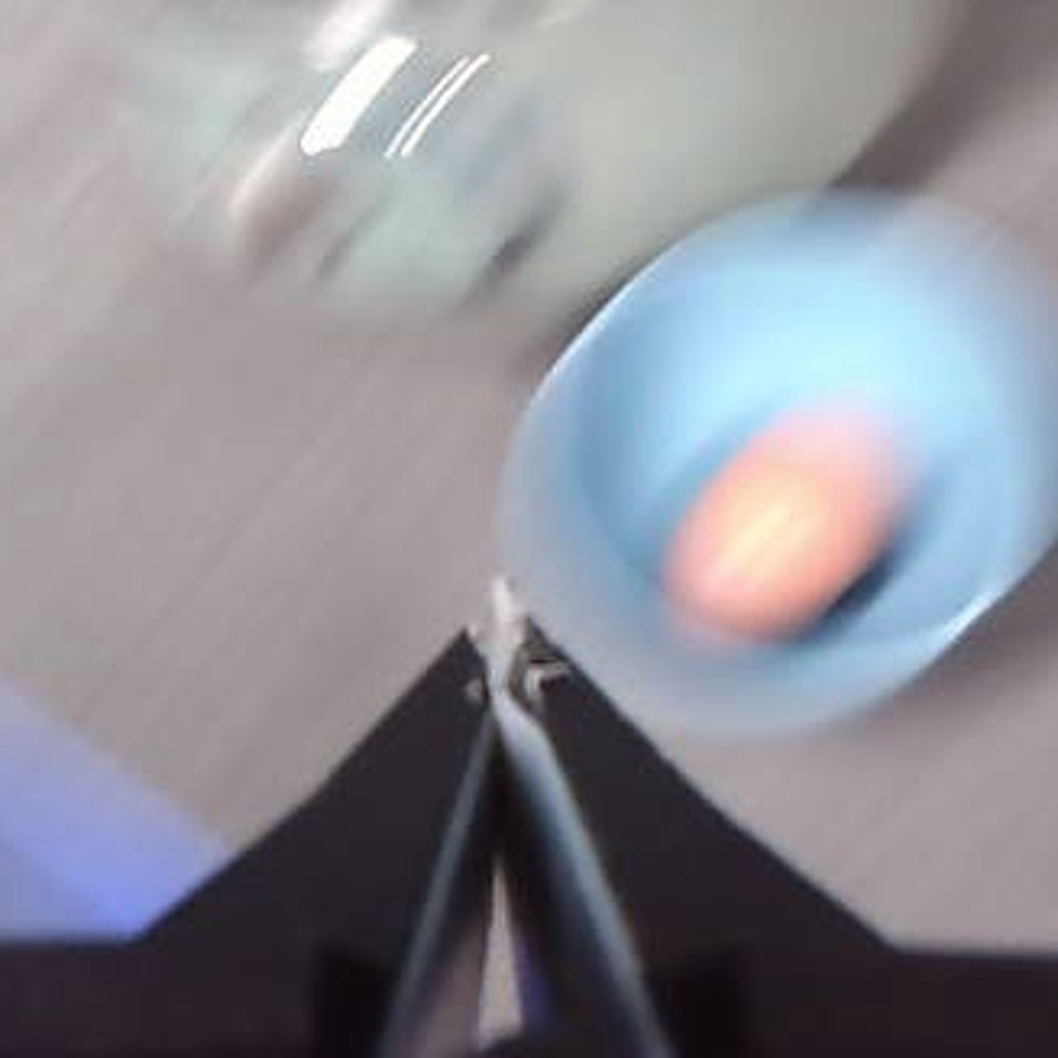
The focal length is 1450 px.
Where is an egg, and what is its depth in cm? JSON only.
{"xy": [787, 519], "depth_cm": 34.9}
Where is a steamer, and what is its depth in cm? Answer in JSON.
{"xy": [512, 30], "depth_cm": 32.5}
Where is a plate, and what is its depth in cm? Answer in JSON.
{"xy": [609, 435], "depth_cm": 37.8}
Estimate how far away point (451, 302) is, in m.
0.399
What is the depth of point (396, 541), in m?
0.414
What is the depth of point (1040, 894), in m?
0.329
